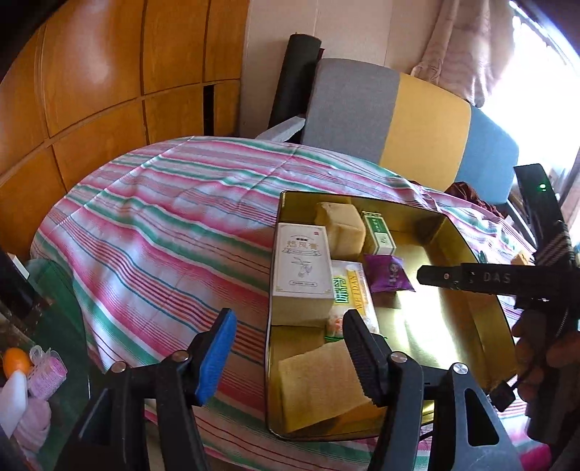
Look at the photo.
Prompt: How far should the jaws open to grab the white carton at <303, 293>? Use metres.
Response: about 0.050 metres

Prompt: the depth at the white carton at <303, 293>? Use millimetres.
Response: about 175 millimetres

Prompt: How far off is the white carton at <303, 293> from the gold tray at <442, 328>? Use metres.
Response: about 0.191 metres

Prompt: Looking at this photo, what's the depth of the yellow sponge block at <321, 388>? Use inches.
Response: about 5.3 inches

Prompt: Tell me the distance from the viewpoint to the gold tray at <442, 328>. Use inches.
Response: about 8.5 inches

